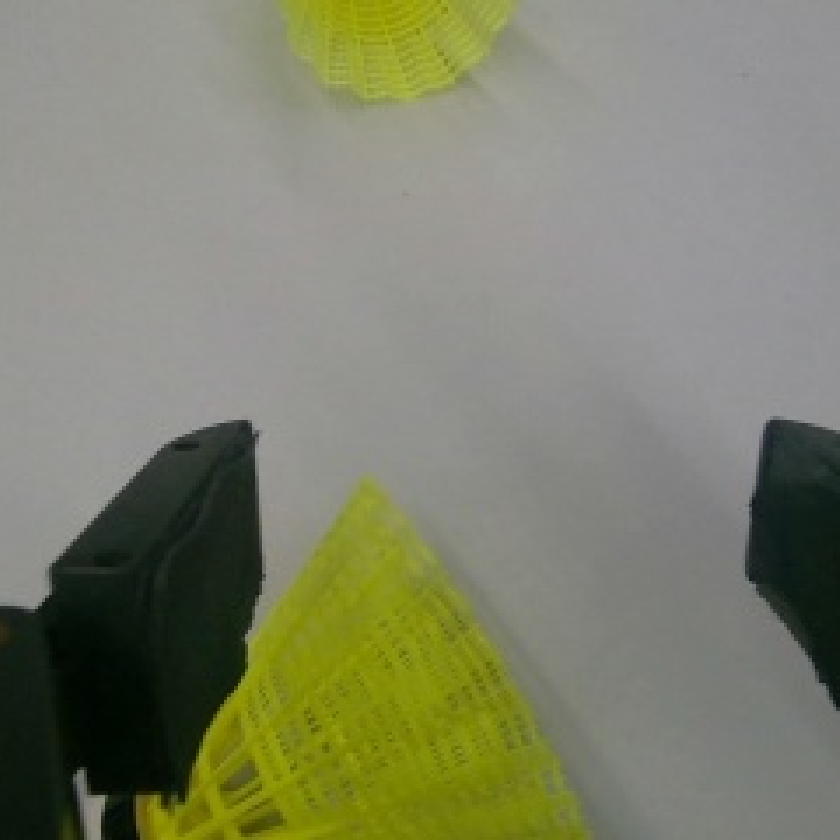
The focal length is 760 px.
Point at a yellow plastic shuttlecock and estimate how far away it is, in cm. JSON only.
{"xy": [386, 47], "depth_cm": 21.8}
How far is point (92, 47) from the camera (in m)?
0.219
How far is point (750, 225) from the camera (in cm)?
20.7
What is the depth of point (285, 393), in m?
0.174
